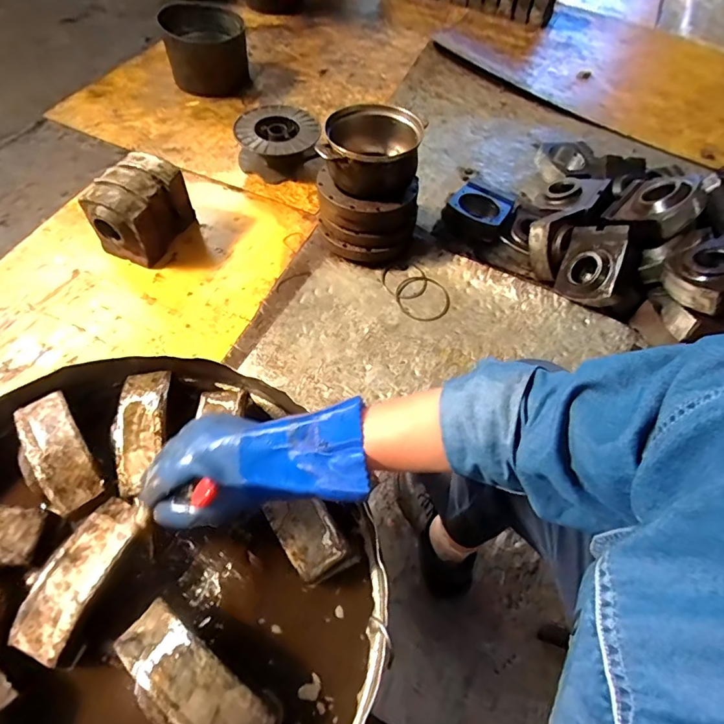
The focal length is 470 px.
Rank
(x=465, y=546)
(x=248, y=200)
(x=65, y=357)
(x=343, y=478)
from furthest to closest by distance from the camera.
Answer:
(x=248, y=200) > (x=65, y=357) > (x=465, y=546) > (x=343, y=478)

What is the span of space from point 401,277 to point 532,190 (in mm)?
534

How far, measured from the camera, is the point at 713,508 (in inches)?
8.63

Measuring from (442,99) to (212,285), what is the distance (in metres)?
1.06

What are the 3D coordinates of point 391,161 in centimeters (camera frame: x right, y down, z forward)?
(6.7, -45.4, 105.5)

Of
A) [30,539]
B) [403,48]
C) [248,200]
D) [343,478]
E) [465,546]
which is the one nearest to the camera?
[343,478]

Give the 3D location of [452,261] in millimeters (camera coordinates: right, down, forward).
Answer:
(239, -263, 1221)

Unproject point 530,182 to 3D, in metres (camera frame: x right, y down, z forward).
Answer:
(0.514, -0.548, 1.418)

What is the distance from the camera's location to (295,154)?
1377 mm

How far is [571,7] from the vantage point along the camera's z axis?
7.100 ft

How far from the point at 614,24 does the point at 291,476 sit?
278.0cm

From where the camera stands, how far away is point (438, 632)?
81.0 centimetres

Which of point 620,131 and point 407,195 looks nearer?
point 407,195

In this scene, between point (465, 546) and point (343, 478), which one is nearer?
point (343, 478)

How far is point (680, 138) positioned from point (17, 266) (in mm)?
2299

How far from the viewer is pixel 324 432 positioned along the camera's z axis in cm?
42.0

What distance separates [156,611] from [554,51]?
228.0 cm

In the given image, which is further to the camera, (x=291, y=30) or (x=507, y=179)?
(x=291, y=30)

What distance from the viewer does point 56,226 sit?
1273 millimetres

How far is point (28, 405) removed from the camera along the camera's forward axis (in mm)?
582

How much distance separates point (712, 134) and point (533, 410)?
204.8 centimetres

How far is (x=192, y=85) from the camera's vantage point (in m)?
1.64

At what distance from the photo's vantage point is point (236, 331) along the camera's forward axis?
3.729ft
